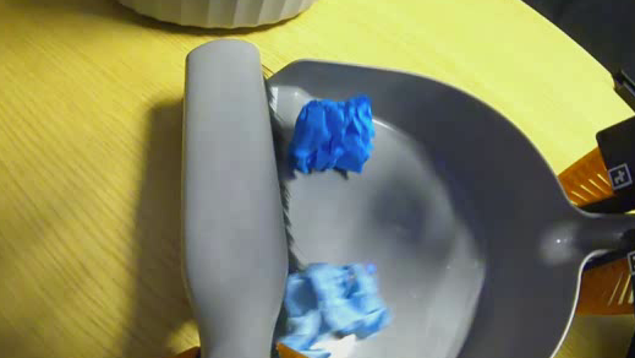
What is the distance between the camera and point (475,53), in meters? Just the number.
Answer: 0.349
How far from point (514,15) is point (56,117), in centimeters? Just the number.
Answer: 52.6
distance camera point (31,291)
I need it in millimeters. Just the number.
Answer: 141
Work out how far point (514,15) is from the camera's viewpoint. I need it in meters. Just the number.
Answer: 0.433
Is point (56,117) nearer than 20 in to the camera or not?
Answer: yes
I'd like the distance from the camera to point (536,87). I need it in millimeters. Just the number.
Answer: 362
